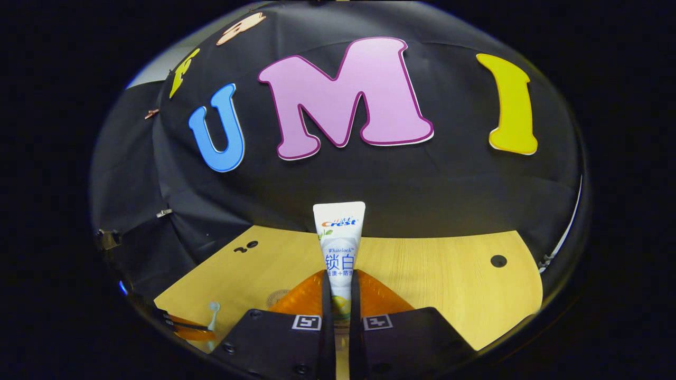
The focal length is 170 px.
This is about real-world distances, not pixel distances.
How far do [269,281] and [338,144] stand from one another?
1.468ft

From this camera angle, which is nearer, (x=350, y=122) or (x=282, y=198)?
(x=350, y=122)

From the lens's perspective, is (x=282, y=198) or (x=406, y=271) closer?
(x=406, y=271)

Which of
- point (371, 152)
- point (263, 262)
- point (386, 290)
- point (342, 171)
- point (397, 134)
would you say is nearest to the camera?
point (386, 290)

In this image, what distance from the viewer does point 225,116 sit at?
36.9 centimetres

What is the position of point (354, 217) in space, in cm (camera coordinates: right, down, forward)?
(1.3, 2.1, 13.8)

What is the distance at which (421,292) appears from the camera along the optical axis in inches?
10.74

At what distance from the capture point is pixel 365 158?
0.366 metres

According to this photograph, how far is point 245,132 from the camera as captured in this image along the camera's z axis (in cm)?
39.5

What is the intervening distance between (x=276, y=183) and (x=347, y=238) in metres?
0.410

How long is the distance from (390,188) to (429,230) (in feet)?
0.638

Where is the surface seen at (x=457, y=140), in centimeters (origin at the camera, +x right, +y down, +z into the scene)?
(24.9, -12.9, 27.8)

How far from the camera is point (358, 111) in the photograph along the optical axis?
30.8 centimetres

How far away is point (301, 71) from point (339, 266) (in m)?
0.412

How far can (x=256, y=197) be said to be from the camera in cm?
56.3

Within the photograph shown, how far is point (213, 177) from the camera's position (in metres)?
0.558

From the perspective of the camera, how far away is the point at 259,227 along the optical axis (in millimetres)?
739

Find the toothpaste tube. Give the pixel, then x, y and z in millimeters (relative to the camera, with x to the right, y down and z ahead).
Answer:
(338, 248), at (0, 49, 128)
